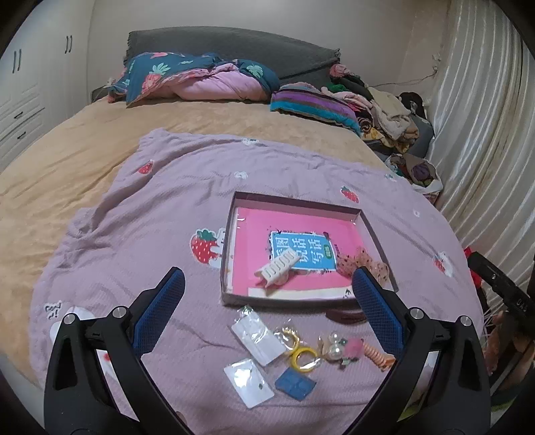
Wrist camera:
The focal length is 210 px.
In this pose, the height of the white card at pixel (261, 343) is 1.7 centimeters.
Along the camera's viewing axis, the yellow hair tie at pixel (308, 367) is 21.7 centimeters out.
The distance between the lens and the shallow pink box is 41.4 centimeters.
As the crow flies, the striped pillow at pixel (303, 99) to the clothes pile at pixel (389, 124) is 92.2 centimeters.
